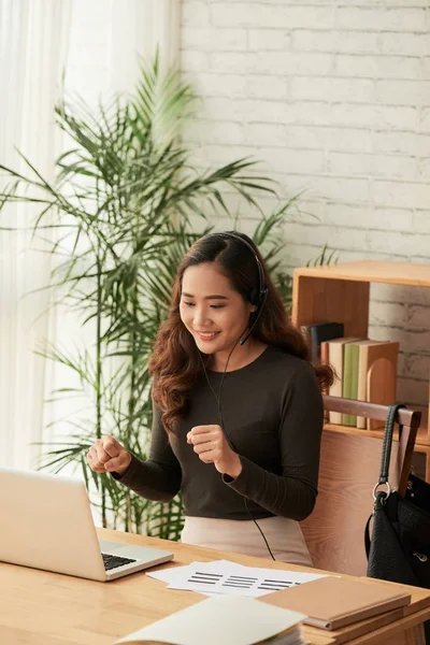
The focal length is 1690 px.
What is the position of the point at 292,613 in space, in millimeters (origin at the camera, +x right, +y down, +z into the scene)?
(114, 425, 2471)

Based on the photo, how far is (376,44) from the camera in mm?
5676

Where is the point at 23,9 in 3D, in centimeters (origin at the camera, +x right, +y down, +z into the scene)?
(-60, -98, 529)

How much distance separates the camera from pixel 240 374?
13.0 ft

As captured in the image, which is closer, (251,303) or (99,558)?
(99,558)

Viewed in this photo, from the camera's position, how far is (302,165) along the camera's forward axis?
5.95m

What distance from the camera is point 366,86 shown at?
5724 millimetres

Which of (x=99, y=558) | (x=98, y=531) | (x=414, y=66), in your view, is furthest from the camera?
(x=414, y=66)

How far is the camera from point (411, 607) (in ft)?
9.57

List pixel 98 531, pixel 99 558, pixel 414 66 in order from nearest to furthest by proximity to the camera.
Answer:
pixel 99 558 < pixel 98 531 < pixel 414 66

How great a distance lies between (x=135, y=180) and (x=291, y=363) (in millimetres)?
2010

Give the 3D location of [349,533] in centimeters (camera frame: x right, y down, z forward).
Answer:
(33, 52, 419)

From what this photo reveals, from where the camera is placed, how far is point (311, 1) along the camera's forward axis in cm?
587

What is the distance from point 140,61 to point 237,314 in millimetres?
2509

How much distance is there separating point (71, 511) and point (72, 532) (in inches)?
1.8

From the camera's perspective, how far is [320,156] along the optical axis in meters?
5.89

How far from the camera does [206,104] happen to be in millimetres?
6245

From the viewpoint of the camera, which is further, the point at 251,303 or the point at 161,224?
the point at 161,224

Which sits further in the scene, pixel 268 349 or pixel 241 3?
pixel 241 3

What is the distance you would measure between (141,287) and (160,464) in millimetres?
2340

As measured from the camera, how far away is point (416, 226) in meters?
5.63

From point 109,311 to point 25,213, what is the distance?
65 cm

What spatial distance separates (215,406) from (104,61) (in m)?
2.54
